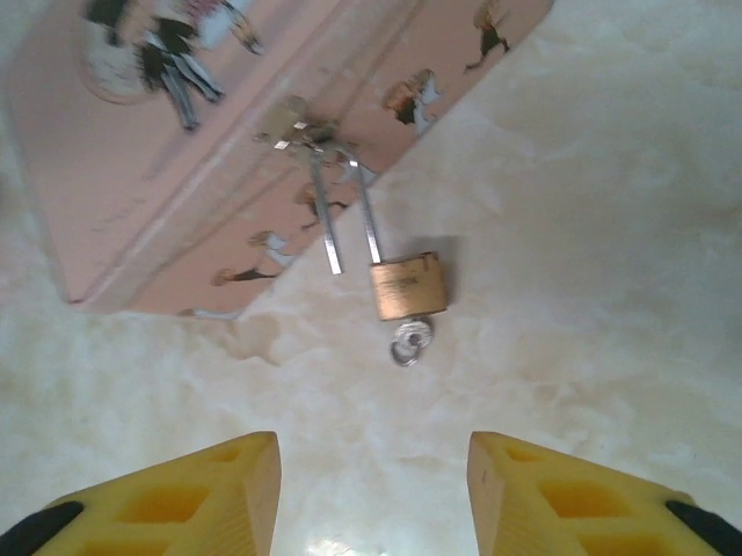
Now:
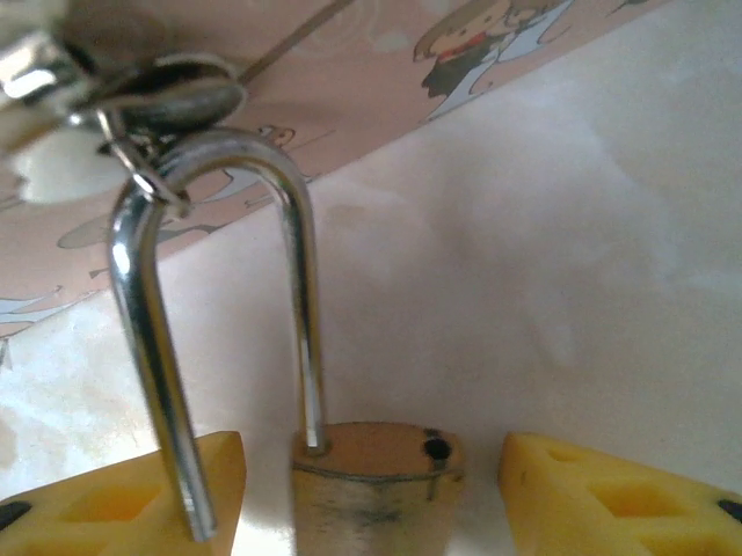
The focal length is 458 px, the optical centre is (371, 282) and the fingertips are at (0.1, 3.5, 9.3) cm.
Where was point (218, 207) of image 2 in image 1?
[342, 190]
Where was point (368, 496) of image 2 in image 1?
[400, 270]
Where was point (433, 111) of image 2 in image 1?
[417, 134]
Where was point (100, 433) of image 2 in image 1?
[312, 310]
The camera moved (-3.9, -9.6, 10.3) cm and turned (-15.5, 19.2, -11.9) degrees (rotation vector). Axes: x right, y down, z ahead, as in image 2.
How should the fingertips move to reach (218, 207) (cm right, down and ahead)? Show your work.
Same point in image 1: (342, 190)
Lens distortion: small
Corrected for the turn = (342, 190) rotated by (15.5, -19.2, 11.9) degrees = (205, 13)
Disparity in y = 13 - 207 = -194 px
Pixels from centre = 13 - 282 = -269 px
Depth = (focal length · move down - pixels from centre · move ahead) / disparity = (458 · (-9.6) - (-269) · 10.3) / (-194) = (-4396.8 - (-2770.7)) / (-194) = -1626.1 / (-194) = 8.4 cm
Right of the camera = (x - centre x) · depth / focal length = (218 - 371) · 8.4 / 458 = -2.8 cm
Down from the camera = (y - centre y) · depth / focal length = (207 - 282) · 8.4 / 458 = -1.4 cm
From the fingertips = (right, down, depth) - fingertips = (-2.8, -1.4, 8.4) - (0.1, 3.5, 9.3) = (-2.9, -4.9, -0.9) cm
Between the fingers? no
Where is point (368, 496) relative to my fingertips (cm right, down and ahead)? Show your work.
Same point in image 1: (400, 270)
Lens distortion: small
Corrected for the turn = (400, 270) rotated by (15.5, -19.2, 11.9) degrees = (257, 129)
Disparity in y = 129 - 496 = -367 px
Pixels from centre = 129 - 282 = -153 px
Depth = (focal length · move down - pixels from centre · move ahead) / disparity = (458 · (-9.6) - (-153) · 10.3) / (-367) = (-4396.8 - (-1575.9)) / (-367) = -2820.9 / (-367) = 7.7 cm
Right of the camera = (x - centre x) · depth / focal length = (368 - 371) · 7.7 / 458 = -0.1 cm
Down from the camera = (y - centre y) · depth / focal length = (496 - 282) · 7.7 / 458 = 3.6 cm
From the fingertips = (right, down, depth) - fingertips = (-0.1, 3.6, 7.7) - (0.1, 3.5, 9.3) = (-0.2, 0.1, -1.6) cm
Between the fingers? yes
